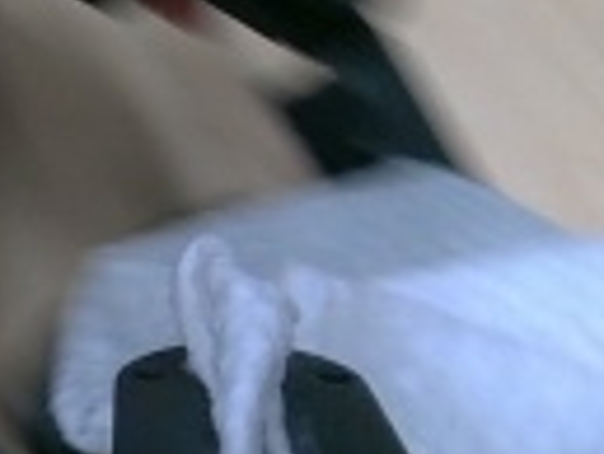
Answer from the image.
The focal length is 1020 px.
Q: Between the surface at 278,273 and the surface at 35,348, which is nearer the lens?
A: the surface at 278,273
Q: Depth to the surface at 250,39, please. Answer in cm.
A: 22.0cm
Q: Of the surface at 339,297 and the surface at 147,227, is the latter farther from the camera?
A: yes
Q: What is the true 3D distance from the surface at 278,273 to the surface at 147,227 in cm?
A: 7.3cm
Q: Find the depth of the surface at 166,372. Answer in cm.
A: 9.7cm
Q: How far is the surface at 175,320 from me, looking through this camera in cm?
A: 10.7cm
